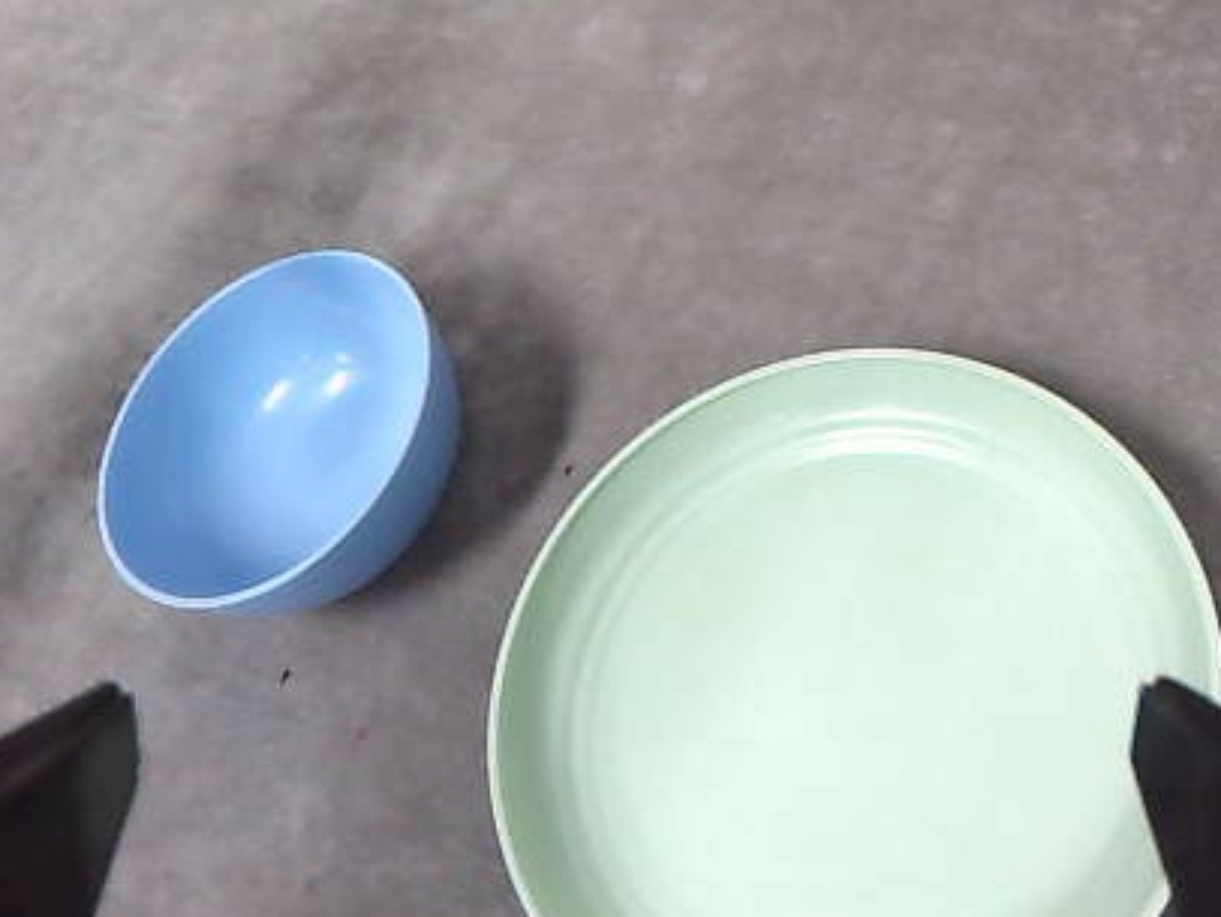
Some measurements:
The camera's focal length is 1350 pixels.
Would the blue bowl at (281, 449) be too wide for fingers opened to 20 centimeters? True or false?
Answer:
False.
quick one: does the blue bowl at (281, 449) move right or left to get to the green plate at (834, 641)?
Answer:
Right.
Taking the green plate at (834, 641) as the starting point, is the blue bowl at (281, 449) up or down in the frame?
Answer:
Up.
